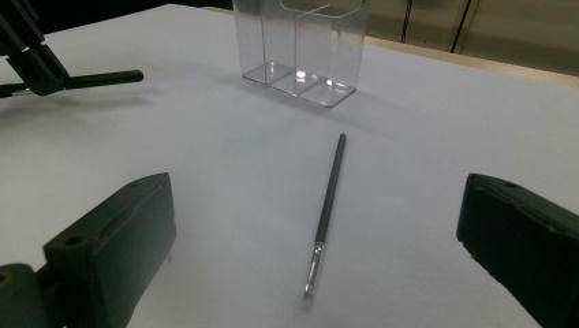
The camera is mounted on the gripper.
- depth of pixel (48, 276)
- 5.1 centimeters.
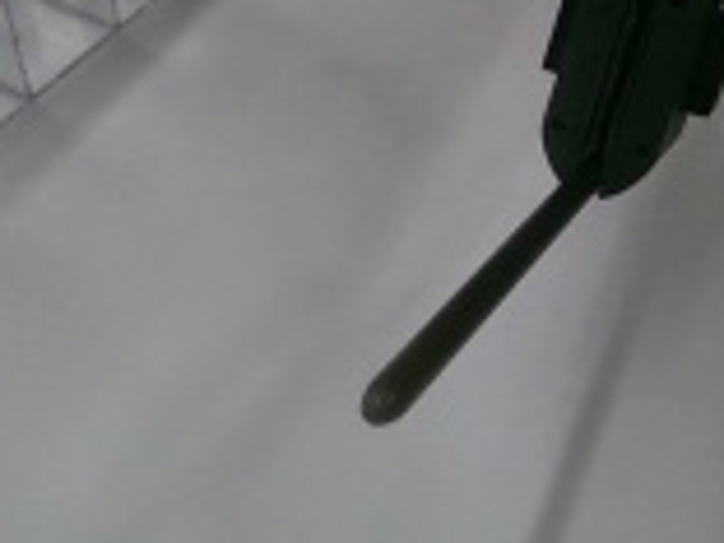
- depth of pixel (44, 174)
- 27.8 centimeters.
